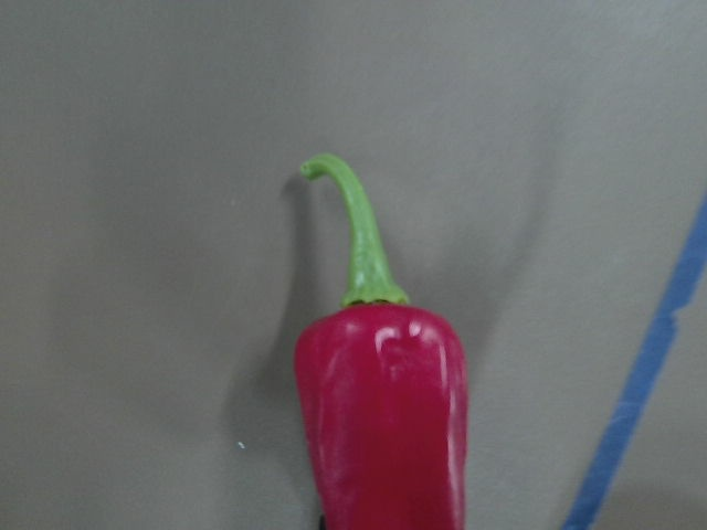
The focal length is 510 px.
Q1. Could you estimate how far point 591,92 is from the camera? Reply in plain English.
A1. Along the camera's viewing axis, point 591,92 is 21.2 centimetres out.

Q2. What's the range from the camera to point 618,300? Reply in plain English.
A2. From where the picture was taken, point 618,300 is about 21.7 centimetres away.

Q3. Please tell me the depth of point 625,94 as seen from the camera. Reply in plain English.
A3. In camera coordinates, point 625,94 has a depth of 21.3 centimetres.

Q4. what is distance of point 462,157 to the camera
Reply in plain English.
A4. The scene depth at point 462,157 is 21.0 centimetres.

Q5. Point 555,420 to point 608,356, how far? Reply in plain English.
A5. The vector from point 555,420 to point 608,356 has a length of 3.5 centimetres.

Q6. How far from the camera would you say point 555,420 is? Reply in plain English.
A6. Looking through the camera, point 555,420 is about 21.8 centimetres away.

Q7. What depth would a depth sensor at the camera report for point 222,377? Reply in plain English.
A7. The range from the camera to point 222,377 is 20.7 centimetres.

